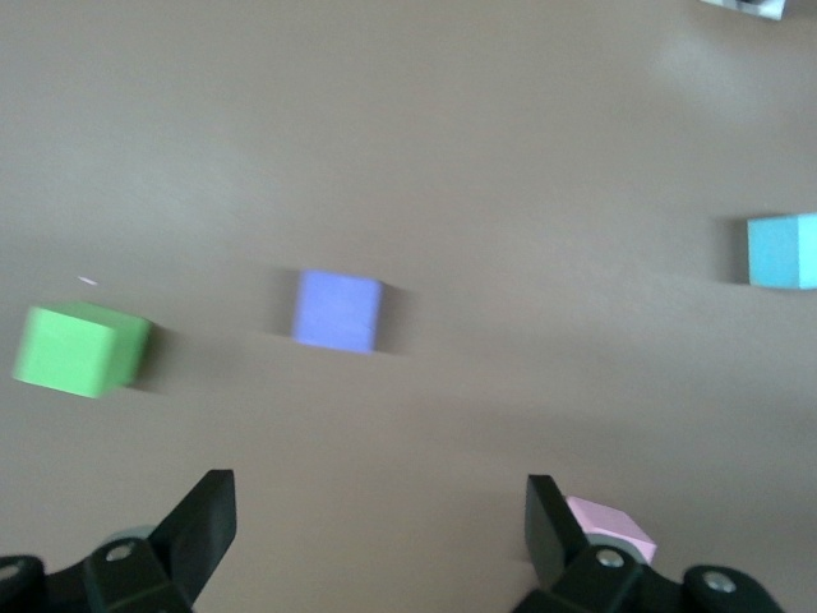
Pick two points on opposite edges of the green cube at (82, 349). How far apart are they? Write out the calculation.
Actual size ≈ 7.9 cm
Opposite edges: (71, 393), (94, 304)
Size in pixels = √((94 - 71)² + (393 - 304)²) = 92 px
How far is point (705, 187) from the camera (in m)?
0.461
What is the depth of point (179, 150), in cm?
43.2
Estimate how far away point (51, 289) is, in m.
0.436
